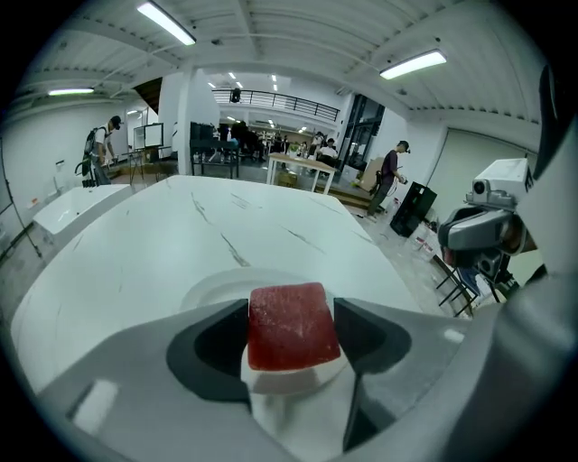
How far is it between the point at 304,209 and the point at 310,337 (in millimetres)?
347

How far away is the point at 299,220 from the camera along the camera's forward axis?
0.33 m

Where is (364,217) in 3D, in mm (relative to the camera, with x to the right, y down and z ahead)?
(1674, -325, 2827)

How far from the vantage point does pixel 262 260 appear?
0.20 meters

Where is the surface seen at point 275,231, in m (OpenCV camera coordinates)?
(-0.028, 0.000, 0.275)

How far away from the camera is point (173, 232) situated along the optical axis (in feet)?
0.68

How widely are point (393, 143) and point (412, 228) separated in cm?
271.0

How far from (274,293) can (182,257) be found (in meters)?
0.17

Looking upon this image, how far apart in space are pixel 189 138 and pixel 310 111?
5142mm

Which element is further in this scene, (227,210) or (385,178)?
(385,178)

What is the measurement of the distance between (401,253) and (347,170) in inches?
150.65

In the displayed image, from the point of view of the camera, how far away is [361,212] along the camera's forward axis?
119.96 inches

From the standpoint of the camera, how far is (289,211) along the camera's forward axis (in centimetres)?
36.3

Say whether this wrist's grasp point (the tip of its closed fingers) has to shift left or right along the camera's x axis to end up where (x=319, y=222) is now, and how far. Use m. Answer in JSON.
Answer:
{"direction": "right", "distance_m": 0.068}

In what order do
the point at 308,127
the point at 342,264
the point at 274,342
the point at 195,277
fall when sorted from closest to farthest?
the point at 274,342
the point at 195,277
the point at 342,264
the point at 308,127

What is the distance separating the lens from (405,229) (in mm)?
2441

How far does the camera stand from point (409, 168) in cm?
265.8

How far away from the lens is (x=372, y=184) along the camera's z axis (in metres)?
3.64

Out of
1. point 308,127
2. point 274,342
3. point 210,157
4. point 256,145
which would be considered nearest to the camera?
point 274,342

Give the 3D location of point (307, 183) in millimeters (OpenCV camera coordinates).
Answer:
(463, -1254, 3431)

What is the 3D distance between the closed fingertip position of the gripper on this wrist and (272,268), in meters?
0.09

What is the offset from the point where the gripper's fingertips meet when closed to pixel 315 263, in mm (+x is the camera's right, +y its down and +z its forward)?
(35, 1, 111)

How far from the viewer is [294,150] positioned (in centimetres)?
196.0

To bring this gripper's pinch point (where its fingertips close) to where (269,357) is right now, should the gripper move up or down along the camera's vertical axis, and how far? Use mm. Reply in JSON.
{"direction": "down", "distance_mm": 24}

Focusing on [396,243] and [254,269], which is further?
[396,243]

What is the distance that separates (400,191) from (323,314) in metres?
4.10

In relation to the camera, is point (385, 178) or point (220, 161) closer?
point (385, 178)
